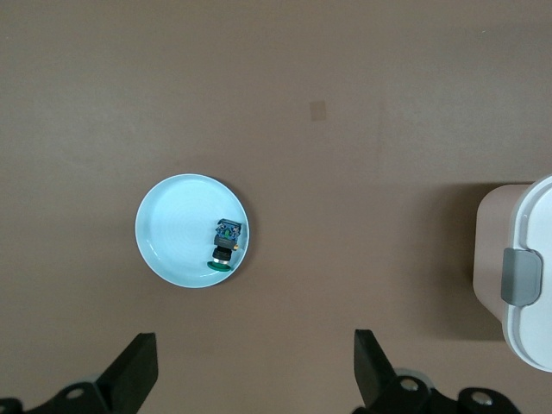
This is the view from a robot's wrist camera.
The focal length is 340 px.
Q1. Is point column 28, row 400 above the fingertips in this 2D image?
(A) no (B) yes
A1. A

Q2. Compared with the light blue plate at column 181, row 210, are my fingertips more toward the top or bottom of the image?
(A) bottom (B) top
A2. A

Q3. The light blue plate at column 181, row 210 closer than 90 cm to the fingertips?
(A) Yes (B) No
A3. A

